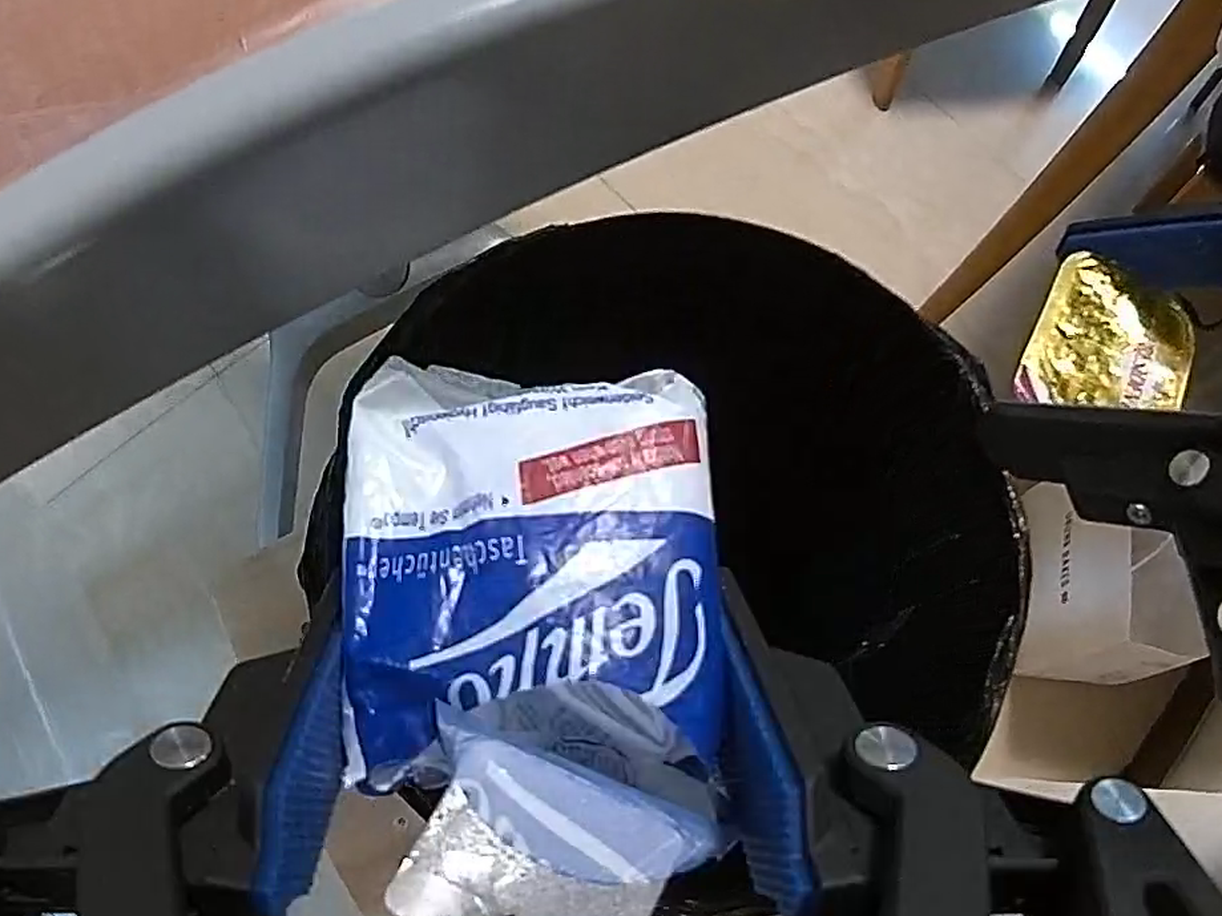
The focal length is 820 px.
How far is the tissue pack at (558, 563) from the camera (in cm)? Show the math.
Real size: about 4.7 cm
Endpoints: (342, 580), (715, 551)
Size in pixels = sqrt((715 - 342)^2 + (580 - 551)^2) = 374 px
Distance from the camera = focal length * real size / size in pixels = 820 * 4.7 / 374 = 10.3 cm
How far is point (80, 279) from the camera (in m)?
0.08
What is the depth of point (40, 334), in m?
0.09
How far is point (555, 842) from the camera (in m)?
0.08
